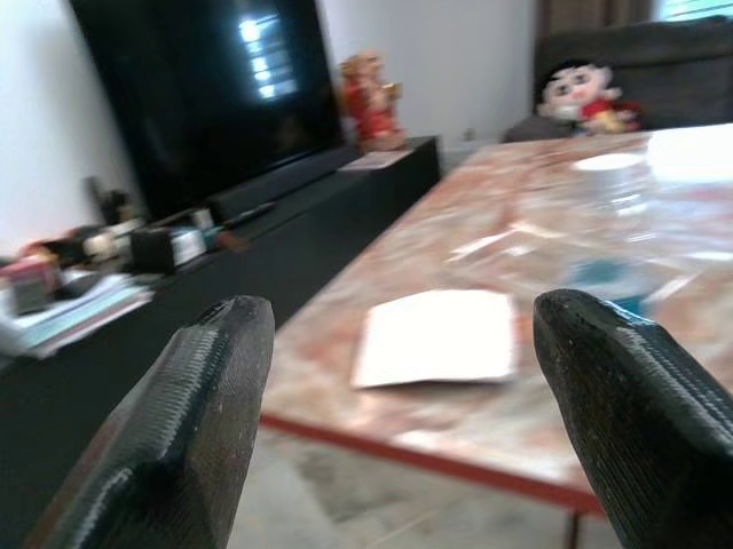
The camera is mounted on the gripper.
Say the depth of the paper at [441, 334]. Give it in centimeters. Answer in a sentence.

I'd say 35.1 centimeters.

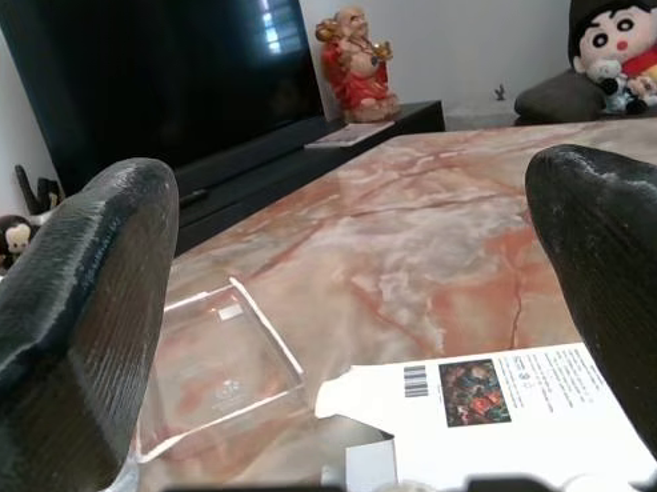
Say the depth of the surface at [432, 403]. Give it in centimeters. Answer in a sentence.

I'd say 27.6 centimeters.

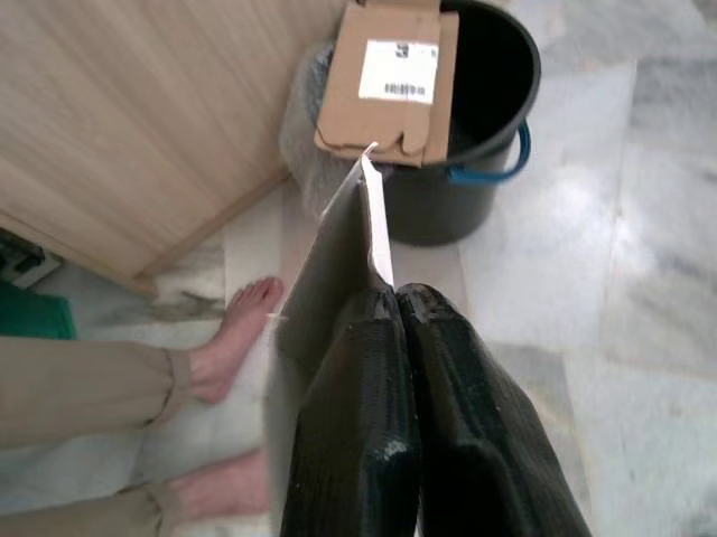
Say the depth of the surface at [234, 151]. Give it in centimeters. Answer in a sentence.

I'd say 74.1 centimeters.

